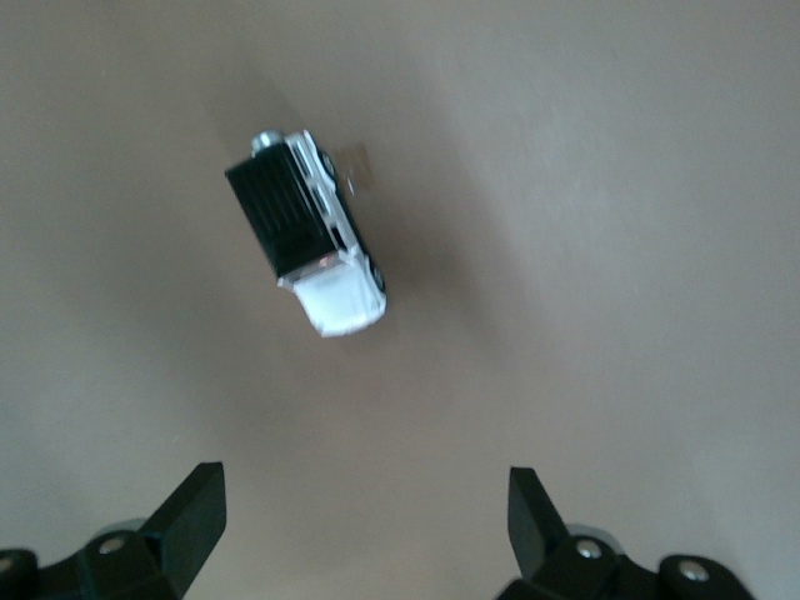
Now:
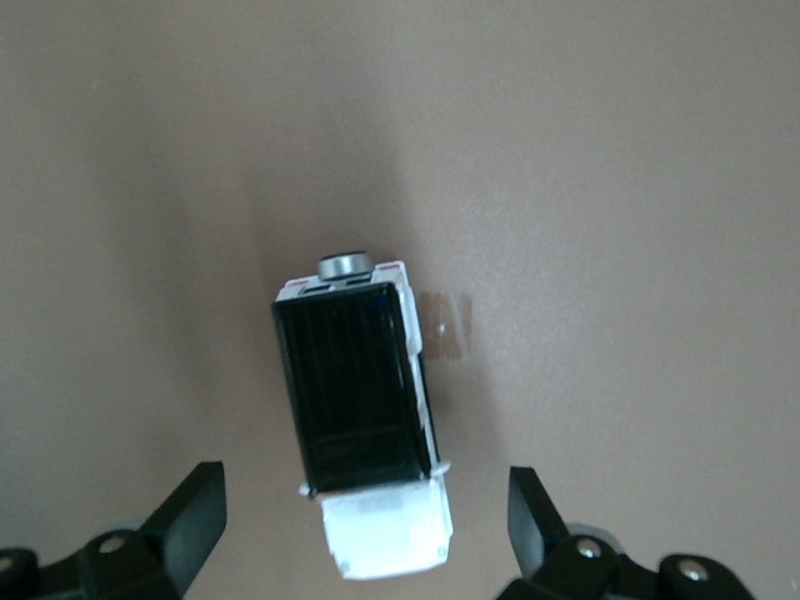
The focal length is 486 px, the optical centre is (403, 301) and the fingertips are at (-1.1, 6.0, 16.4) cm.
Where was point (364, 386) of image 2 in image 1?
[286, 206]
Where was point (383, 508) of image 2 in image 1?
[330, 285]
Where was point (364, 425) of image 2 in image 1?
[290, 227]
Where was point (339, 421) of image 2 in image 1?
[277, 231]
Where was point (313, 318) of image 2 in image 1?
[246, 176]
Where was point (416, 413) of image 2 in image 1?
[322, 217]
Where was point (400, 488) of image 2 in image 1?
[335, 270]
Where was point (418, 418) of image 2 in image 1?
[323, 220]
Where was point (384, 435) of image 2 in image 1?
[303, 232]
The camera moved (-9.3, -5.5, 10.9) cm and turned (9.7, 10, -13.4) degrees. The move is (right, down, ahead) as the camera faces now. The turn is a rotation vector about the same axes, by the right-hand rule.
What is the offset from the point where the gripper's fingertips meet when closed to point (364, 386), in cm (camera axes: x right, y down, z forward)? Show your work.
Match in image 1: (286, 206)
Lens distortion: small
With the camera's turn undone = (286, 206) rotated by (-9.7, -10, 13.4) degrees = (213, 251)
Parallax in x = 213 - 364 = -151 px
Pixels from centre = 213 - 403 = -190 px
Depth = (focal length * move right - pixels from centre * move ahead) / parallax = (486 * (-9.3) - (-190) * 10.9) / (-151) = (-4519.8 - (-2071)) / (-151) = -2448.8 / (-151) = 16.2 cm
Right of the camera = (x - centre x) * depth / focal length = (364 - 403) * 16.2 / 486 = -1.3 cm
Down from the camera = (y - centre y) * depth / focal length = (386 - 301) * 16.2 / 486 = 2.8 cm
Offset = (right, down, depth) - fingertips = (-1.3, 2.8, 16.2) - (-1.1, 6.0, 16.4) = (-0.2, -3.2, -0.2) cm
Between the fingers? no
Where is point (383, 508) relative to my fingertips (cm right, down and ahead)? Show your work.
Match in image 1: (330, 285)
Lens distortion: small
With the camera's turn undone = (330, 285) rotated by (-9.7, -10, 13.4) degrees = (236, 341)
Parallax in y = 341 - 508 = -167 px
Pixels from centre = 341 - 301 = 40 px
Depth = (focal length * move down - pixels from centre * move ahead) / parallax = (486 * (-5.5) - 40 * 10.9) / (-167) = (-2673 - 436) / (-167) = -3109 / (-167) = 18.6 cm
Right of the camera = (x - centre x) * depth / focal length = (383 - 403) * 18.6 / 486 = -0.8 cm
Down from the camera = (y - centre y) * depth / focal length = (508 - 301) * 18.6 / 486 = 7.9 cm
Offset = (right, down, depth) - fingertips = (-0.8, 7.9, 18.6) - (-1.1, 6.0, 16.4) = (0.3, 1.9, 2.2) cm
Between the fingers? no
